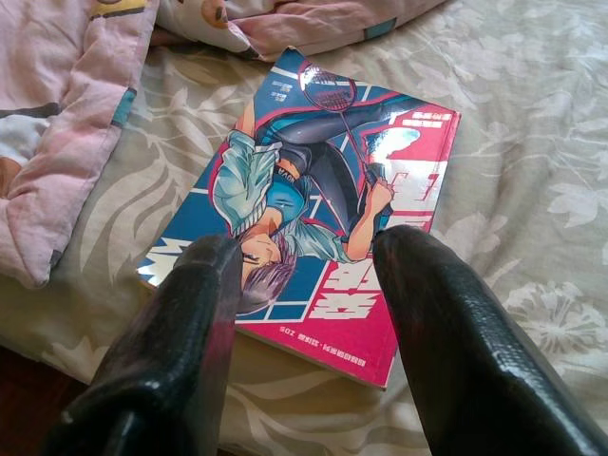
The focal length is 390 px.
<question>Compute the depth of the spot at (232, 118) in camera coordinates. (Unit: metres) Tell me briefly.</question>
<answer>Approximately 0.247 m.</answer>
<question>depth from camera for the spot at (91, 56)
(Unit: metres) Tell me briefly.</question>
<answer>0.241 m.</answer>
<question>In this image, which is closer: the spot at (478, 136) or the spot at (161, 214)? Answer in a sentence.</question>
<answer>That would be the spot at (161, 214).</answer>
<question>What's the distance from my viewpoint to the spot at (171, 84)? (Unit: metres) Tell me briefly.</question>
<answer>Close to 0.262 m.</answer>
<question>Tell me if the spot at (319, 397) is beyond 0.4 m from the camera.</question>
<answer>Nope</answer>
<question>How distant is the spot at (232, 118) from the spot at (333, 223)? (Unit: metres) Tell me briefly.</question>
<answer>About 0.101 m.</answer>
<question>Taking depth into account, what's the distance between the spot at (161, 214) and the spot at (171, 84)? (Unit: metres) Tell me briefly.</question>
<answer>Around 0.104 m.</answer>
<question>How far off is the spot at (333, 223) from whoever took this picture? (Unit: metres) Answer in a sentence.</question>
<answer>It's roughly 0.207 m from the lens.</answer>
